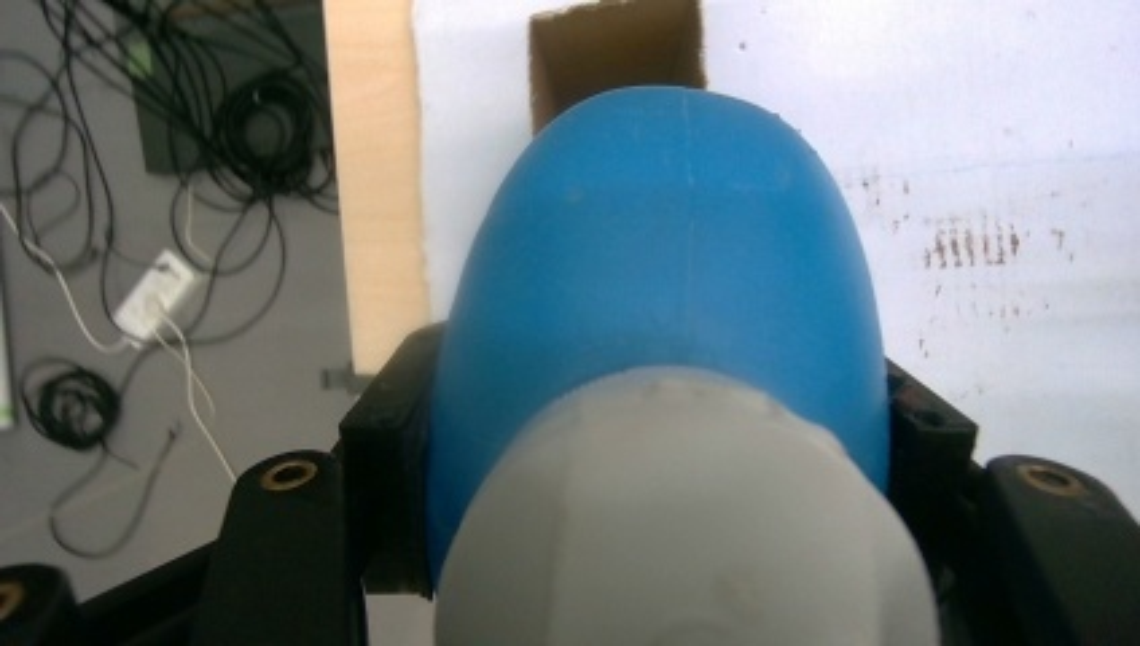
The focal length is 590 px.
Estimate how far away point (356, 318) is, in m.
0.55
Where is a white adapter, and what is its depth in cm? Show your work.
Pixel: (168, 283)
Endpoints: (137, 284), (172, 314)
Apparent span = sqrt((172 - 137)**2 + (314 - 284)**2) = 46 px
Physical span ~ 10.3 cm
Depth = focal length * physical span / apparent span = 590 * 10.3 / 46 = 132.1 cm
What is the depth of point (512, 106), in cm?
50.2
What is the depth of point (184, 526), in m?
1.31
